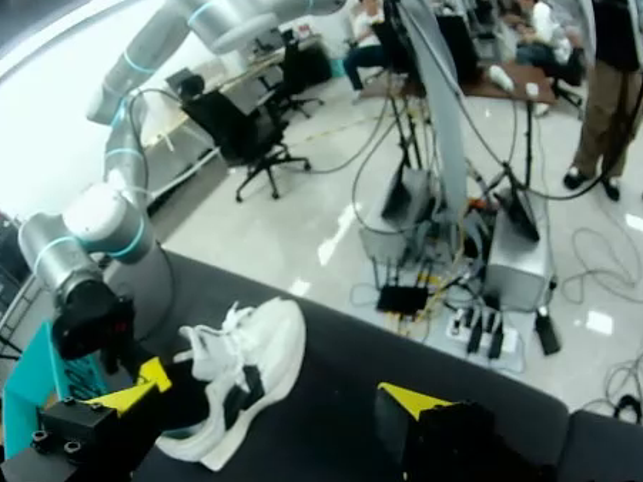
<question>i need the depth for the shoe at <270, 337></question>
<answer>40 cm</answer>
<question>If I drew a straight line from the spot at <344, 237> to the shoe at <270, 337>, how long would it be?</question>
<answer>133 cm</answer>
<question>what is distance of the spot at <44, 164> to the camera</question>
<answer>191 cm</answer>
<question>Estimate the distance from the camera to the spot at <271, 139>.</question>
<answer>214 cm</answer>
